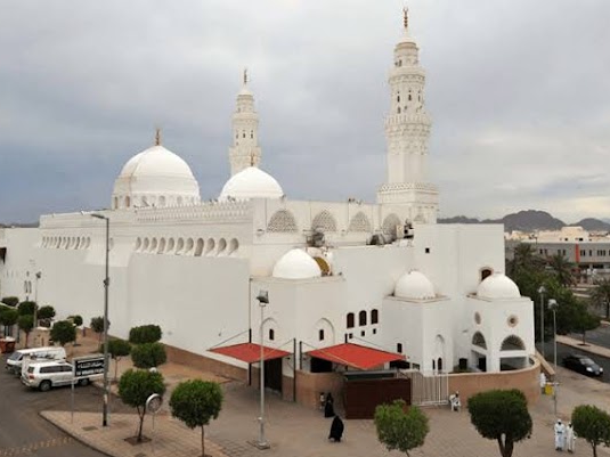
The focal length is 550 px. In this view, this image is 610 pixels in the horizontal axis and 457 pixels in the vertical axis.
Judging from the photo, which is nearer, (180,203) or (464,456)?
(464,456)

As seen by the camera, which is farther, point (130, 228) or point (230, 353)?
point (130, 228)

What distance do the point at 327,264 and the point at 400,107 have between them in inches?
641

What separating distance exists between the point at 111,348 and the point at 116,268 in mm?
10994

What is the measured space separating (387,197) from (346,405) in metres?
19.1

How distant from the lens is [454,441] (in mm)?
19119

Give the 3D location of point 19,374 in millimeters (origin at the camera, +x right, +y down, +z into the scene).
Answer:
(-13866, 7105, 26208)

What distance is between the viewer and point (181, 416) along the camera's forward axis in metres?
16.1

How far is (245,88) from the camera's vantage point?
4797 cm

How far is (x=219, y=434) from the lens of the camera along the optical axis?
18.9 meters

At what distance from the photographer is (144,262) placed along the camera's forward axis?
33388 millimetres

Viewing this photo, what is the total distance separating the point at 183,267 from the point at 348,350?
36.6ft

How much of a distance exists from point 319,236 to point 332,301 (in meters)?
4.77

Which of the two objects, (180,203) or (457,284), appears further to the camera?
(180,203)

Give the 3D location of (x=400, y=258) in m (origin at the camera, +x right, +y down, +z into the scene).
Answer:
(4.91, 1.52, 28.57)

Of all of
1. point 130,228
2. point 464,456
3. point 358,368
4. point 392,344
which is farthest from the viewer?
point 130,228

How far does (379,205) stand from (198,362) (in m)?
14.2

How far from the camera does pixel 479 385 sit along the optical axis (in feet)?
78.0

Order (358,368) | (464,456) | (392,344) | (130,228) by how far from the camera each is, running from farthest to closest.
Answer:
(130,228), (392,344), (358,368), (464,456)

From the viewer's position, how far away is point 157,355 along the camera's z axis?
919 inches

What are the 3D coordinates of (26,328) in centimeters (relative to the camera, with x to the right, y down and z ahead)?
(-1584, 572, 3070)

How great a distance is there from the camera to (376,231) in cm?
3317

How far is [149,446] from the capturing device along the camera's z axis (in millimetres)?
17396
